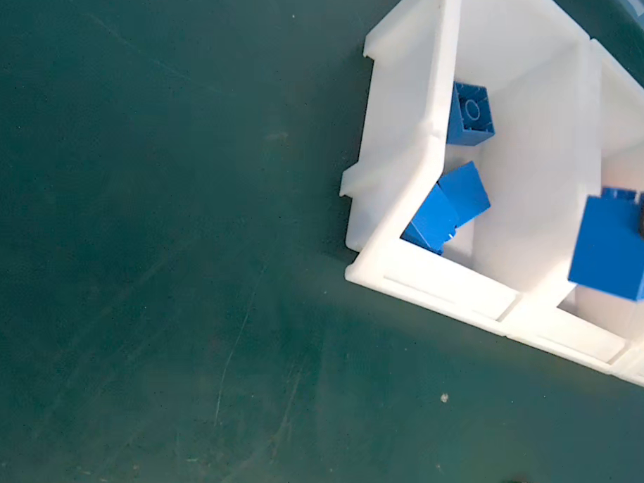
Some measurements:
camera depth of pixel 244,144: 0.245 m
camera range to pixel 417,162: 0.204 m
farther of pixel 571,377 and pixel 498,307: Pixel 571,377
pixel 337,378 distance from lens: 0.247 m
